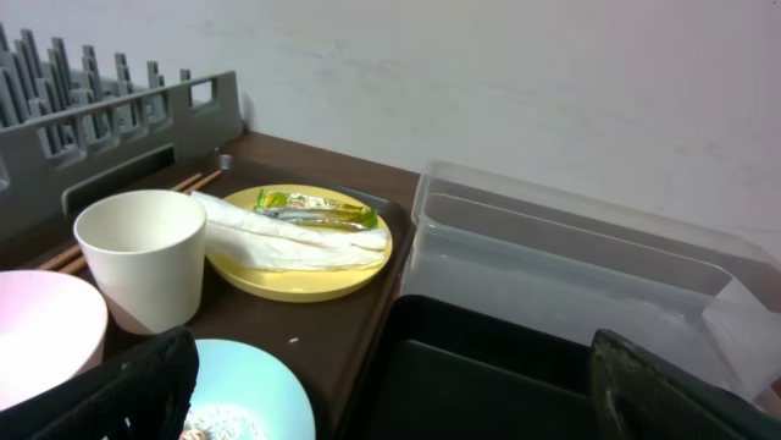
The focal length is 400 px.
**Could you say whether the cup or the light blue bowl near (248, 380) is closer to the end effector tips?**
The light blue bowl

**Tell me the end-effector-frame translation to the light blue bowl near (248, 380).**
84 mm to the left, then 116 mm down, then 103 mm forward

